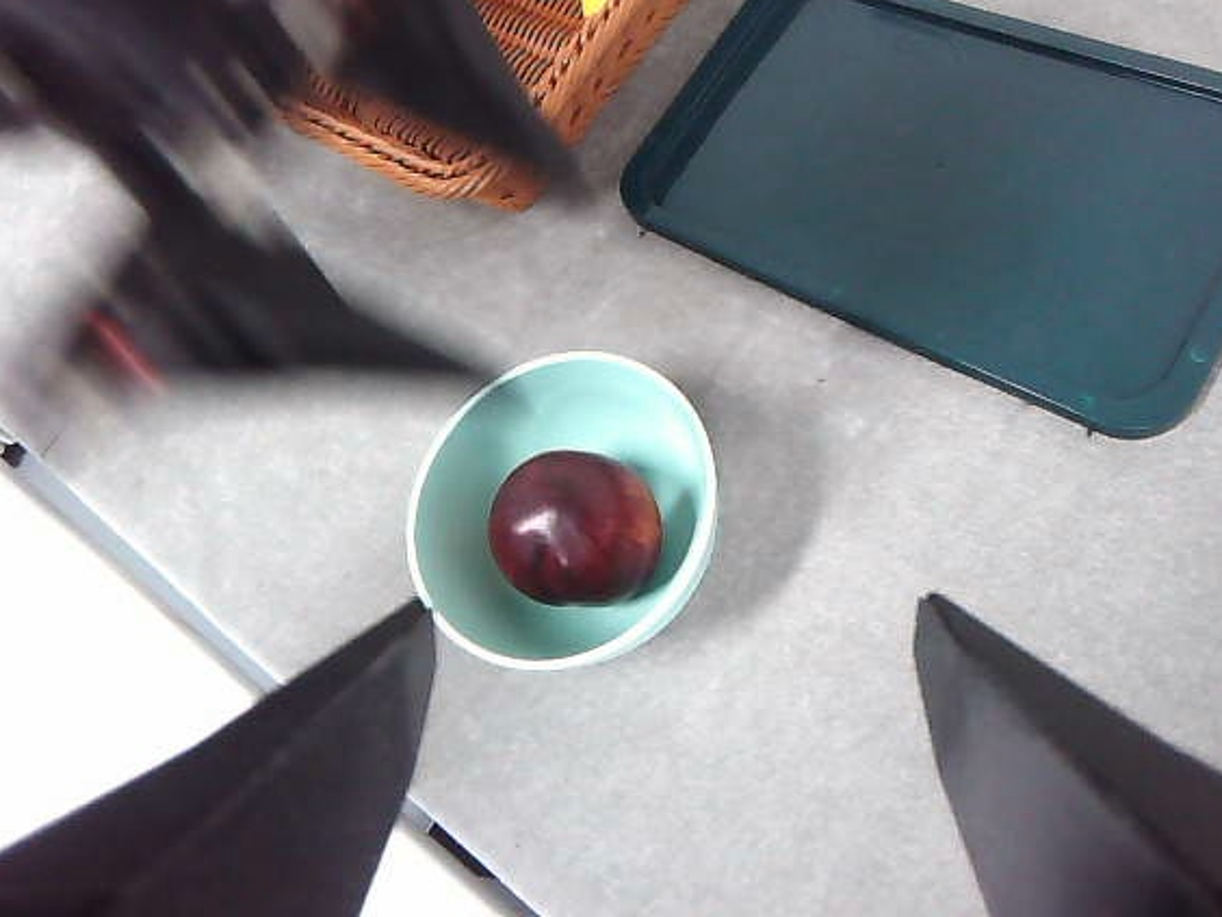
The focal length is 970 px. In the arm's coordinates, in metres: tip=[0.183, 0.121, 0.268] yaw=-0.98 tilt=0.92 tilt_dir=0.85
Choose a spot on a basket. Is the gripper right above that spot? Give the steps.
Basket: at (599, 68)
Spot straight below the gripper: (904, 826)
Error right in the picture ≈ -0.102 m
Error up in the picture ≈ 0.329 m
Picture right, in the arm's axes = (cos(yaw), sin(yaw)) = (cos(-0.98), sin(-0.98)) = (0.557, -0.830)
Picture up, in the arm's axes = (-sin(yaw), cos(yaw)) = (0.830, 0.557)
Move = error right × picture right + error up × picture up = -0.102 × (0.557, -0.830) + 0.329 × (0.830, 0.557) = (0.216, 0.268) m
New position = tip + move = (0.183, 0.121) + (0.216, 0.268) = (0.399, 0.389) m
Length of the move = √(0.216² + 0.268²) = 0.344 m
Lined up (within 0.02 m)? 0.344 ≥ 0.02, so no
